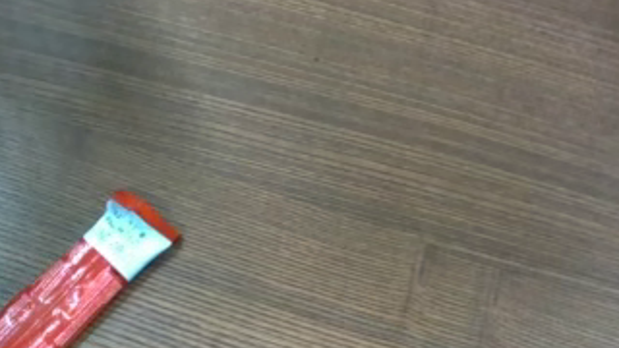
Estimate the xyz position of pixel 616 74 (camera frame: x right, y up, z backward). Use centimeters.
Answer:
(15.6, 5.0, -35.4)

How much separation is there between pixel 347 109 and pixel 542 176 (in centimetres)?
10.0

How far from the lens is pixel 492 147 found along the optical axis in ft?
1.06

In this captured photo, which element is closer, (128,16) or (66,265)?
(66,265)

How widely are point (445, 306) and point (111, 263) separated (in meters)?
0.15

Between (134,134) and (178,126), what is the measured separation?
0.02 m

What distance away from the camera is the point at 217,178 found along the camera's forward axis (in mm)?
287

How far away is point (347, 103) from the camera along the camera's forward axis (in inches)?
12.41

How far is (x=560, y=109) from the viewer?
339 mm

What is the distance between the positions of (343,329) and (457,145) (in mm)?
108

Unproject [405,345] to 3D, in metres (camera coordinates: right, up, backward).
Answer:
(0.041, -0.075, -0.277)

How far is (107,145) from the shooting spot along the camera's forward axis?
0.924ft

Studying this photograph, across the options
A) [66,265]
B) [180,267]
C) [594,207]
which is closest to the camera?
[66,265]

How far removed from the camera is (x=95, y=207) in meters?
0.27

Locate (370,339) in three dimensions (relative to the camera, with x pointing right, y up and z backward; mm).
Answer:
(26, -72, -275)

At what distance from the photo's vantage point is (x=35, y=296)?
0.24 metres

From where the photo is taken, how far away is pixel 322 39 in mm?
326

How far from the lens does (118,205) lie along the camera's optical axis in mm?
259

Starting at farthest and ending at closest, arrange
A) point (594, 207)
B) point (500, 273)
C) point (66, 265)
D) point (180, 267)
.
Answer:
point (594, 207)
point (500, 273)
point (180, 267)
point (66, 265)

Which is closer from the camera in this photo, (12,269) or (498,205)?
(12,269)

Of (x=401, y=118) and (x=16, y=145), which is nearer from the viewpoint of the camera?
(x=16, y=145)

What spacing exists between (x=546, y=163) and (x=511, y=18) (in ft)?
0.27

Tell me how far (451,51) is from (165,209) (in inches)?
6.62
